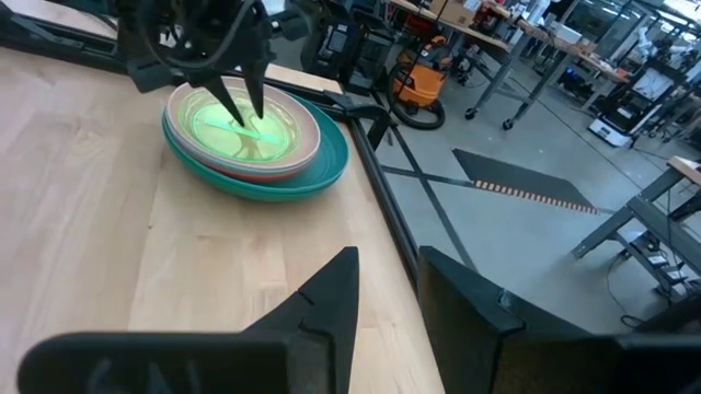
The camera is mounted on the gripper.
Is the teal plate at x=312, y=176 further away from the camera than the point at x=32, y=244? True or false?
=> True
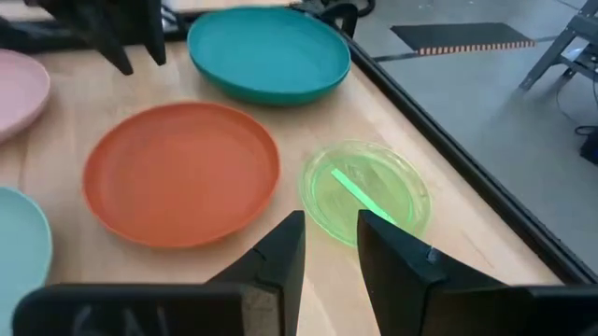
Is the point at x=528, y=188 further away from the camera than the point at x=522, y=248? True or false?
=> True
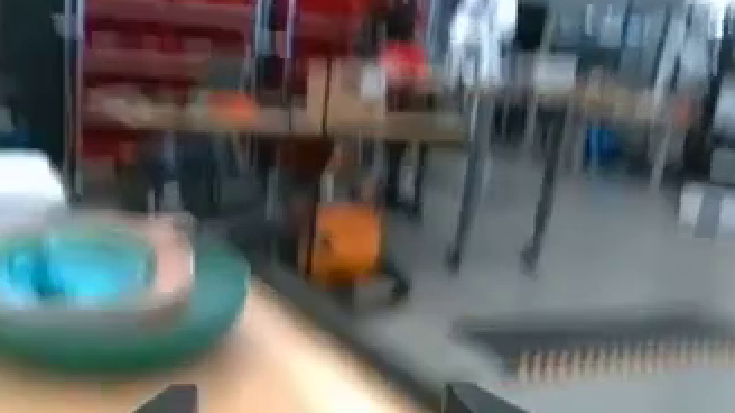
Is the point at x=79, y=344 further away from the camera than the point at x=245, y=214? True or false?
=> False
